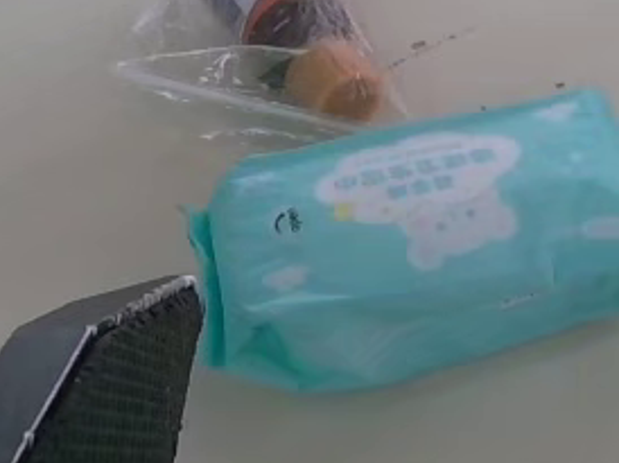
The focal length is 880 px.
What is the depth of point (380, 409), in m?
0.17
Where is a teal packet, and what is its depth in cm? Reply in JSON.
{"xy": [385, 256], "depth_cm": 15.8}
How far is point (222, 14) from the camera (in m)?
0.22
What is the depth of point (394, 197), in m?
0.17
